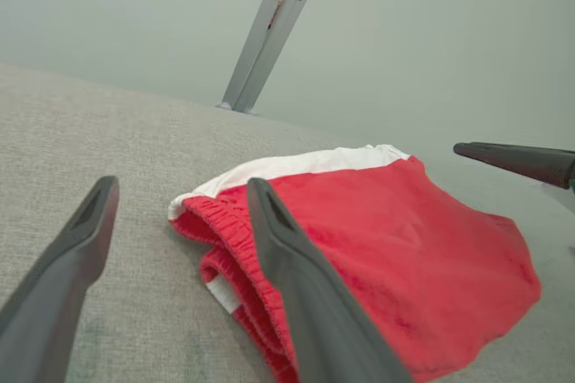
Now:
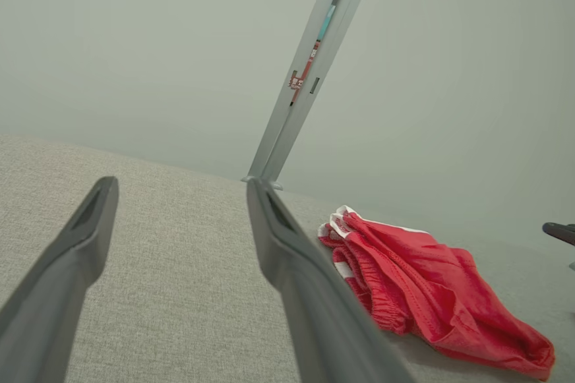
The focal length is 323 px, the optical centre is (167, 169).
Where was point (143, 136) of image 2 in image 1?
[98, 56]
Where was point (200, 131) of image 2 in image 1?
[167, 48]
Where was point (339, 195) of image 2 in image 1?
[319, 122]
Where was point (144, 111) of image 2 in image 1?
[97, 22]
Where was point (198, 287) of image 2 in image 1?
[170, 259]
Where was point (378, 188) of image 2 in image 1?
[360, 114]
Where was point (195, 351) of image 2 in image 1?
[169, 362]
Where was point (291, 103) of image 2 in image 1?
[274, 13]
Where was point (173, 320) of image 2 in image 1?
[136, 314]
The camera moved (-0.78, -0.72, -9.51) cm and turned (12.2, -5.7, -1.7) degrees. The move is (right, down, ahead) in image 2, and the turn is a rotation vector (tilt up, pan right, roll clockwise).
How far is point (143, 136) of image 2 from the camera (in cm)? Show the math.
Same point in image 1: (98, 56)
Lens distortion: small
Corrected for the turn = (98, 56) rotated by (-12.2, 5.7, 1.7) degrees = (136, 129)
Disparity in x = 136 - 143 = -7 px, too small to triangulate
Estimated depth ≈ 75.9 cm
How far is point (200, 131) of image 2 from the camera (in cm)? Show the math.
Same point in image 1: (167, 48)
Lens distortion: small
Corrected for the turn = (167, 48) rotated by (-12.2, 5.7, 1.7) degrees = (201, 122)
Disparity in y = 122 - 131 = -9 px, too small to triangulate
Estimated depth ≈ 74.5 cm
